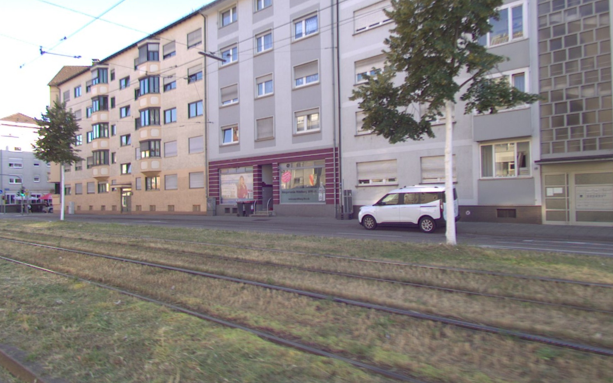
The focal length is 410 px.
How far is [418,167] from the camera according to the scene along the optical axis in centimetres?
2063

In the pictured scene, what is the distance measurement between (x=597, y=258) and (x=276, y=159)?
20098 mm

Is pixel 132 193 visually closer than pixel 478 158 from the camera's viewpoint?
No

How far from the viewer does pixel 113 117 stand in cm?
4110

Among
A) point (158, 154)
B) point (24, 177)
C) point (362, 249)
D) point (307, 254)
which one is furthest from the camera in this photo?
point (24, 177)

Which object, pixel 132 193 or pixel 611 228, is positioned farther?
pixel 132 193

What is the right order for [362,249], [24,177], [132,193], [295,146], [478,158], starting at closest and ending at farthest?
[362,249], [478,158], [295,146], [132,193], [24,177]

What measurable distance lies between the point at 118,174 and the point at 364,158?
28208 millimetres

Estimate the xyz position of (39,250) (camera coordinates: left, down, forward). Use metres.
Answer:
(7.50, 1.61, 11.19)

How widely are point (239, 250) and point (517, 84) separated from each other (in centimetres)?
768

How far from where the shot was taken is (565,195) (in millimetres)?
16865

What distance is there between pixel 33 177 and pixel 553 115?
79.3 m

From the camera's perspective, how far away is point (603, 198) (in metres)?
16.0

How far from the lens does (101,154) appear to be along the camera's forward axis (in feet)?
137

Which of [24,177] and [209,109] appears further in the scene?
[24,177]

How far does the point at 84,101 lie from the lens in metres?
45.4

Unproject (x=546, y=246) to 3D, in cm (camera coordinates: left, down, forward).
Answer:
(-642, 144, 1144)

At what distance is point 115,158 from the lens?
40.6 metres

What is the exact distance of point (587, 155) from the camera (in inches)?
643

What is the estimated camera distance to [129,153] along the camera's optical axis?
38985mm

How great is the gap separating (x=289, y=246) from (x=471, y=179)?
445 inches

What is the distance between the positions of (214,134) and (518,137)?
67.6 feet

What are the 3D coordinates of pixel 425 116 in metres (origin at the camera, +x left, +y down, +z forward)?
(-3.00, -1.84, 10.62)
